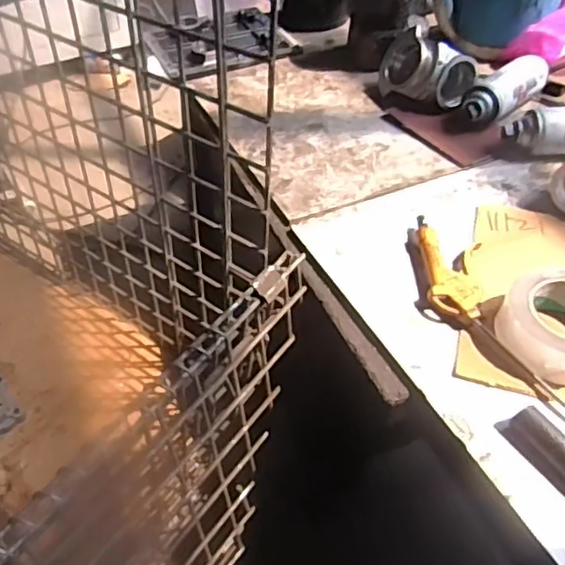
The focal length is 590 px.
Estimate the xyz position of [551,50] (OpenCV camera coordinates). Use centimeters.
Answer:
(41.5, -36.4, 103.4)

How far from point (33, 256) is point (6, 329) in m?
0.15

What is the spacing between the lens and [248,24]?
44.69 inches

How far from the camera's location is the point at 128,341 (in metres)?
1.00

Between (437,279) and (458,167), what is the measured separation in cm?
25.5

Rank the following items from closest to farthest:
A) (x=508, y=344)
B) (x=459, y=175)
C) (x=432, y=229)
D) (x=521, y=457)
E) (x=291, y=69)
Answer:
(x=521, y=457) → (x=508, y=344) → (x=432, y=229) → (x=459, y=175) → (x=291, y=69)

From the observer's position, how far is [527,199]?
0.82 metres

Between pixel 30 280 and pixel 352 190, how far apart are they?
2.173 feet

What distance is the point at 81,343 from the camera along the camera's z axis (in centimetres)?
99.1

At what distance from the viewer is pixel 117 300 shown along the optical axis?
994 mm

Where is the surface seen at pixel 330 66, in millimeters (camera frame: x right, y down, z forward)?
(76, -373, 1071)

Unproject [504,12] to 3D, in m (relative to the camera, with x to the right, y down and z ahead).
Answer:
(0.334, -0.415, 1.003)

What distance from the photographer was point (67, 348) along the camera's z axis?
38.86 inches

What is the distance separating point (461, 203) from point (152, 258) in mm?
421

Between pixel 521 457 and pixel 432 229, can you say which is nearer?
pixel 521 457

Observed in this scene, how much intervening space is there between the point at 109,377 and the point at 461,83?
71.4 centimetres

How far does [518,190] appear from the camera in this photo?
0.82 meters

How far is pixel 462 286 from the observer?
66.4 centimetres

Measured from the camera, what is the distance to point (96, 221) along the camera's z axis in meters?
0.88

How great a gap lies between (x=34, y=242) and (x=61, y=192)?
0.23m

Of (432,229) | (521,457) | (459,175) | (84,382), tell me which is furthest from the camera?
(84,382)

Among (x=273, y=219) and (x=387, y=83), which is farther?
(x=387, y=83)

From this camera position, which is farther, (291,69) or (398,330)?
(291,69)
